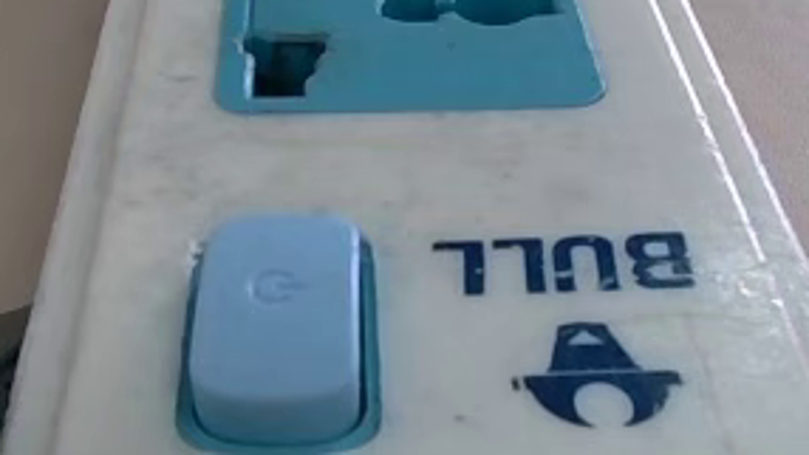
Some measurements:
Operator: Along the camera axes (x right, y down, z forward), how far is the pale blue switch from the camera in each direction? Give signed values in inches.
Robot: [0.0, 0.1, 2.9]
